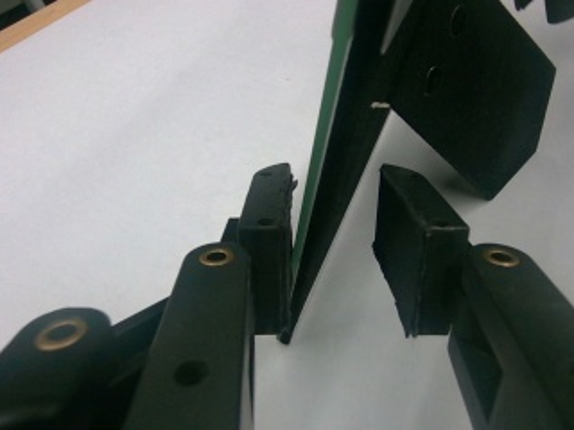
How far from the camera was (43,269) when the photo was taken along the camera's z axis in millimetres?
194

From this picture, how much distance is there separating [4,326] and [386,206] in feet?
0.576

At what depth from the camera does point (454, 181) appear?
19.5cm

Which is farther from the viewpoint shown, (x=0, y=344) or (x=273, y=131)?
(x=273, y=131)

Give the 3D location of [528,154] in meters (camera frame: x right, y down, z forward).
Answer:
(0.123, -0.031, 0.191)

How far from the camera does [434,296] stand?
83 mm

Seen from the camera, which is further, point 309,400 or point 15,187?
point 15,187

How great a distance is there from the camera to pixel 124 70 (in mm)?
300

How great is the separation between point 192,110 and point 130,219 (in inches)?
3.57

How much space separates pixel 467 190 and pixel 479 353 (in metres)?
0.136

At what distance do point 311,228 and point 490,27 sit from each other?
102 millimetres

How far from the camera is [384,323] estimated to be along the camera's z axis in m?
0.155

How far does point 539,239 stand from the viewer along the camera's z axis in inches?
6.62

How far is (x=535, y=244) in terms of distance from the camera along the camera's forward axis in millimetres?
167

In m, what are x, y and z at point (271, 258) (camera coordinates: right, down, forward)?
(-0.003, 0.009, 0.083)

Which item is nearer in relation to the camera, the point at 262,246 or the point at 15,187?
the point at 262,246

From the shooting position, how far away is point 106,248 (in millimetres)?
197

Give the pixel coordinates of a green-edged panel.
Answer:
[325, 169]
